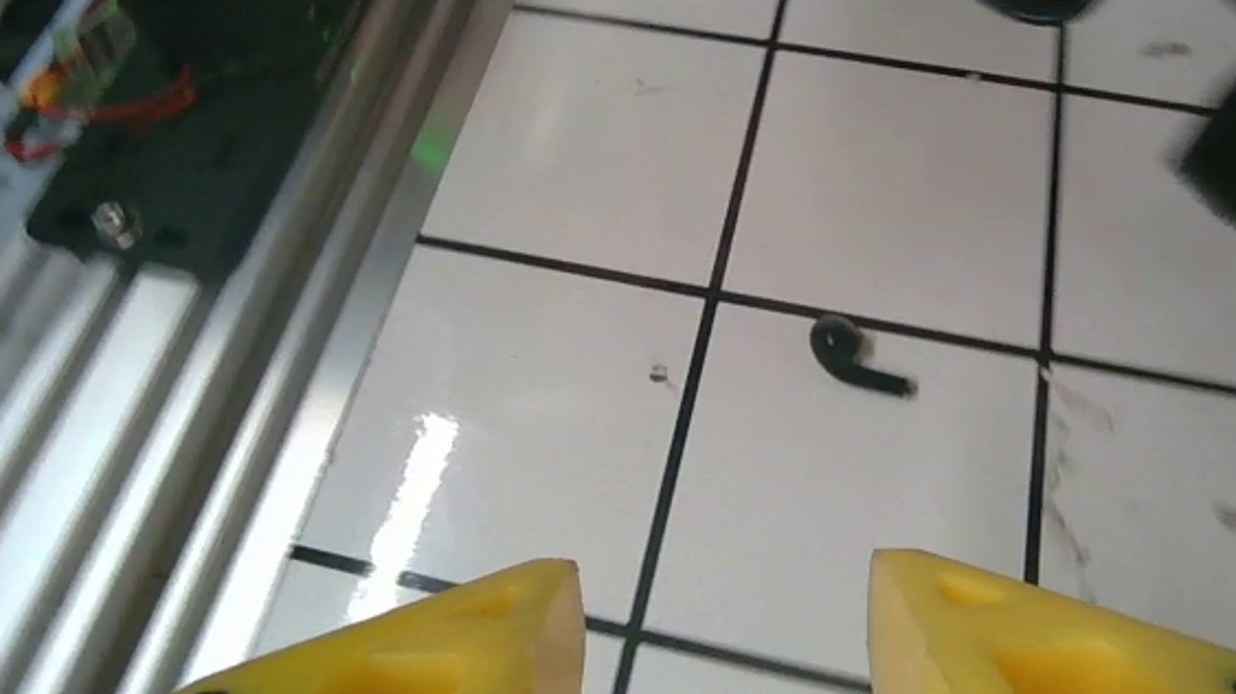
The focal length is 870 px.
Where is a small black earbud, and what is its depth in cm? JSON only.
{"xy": [837, 341], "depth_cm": 25.6}
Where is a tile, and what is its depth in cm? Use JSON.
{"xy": [894, 205], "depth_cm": 27.9}
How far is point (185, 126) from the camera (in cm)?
28.6
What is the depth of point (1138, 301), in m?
0.26
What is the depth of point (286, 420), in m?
0.26
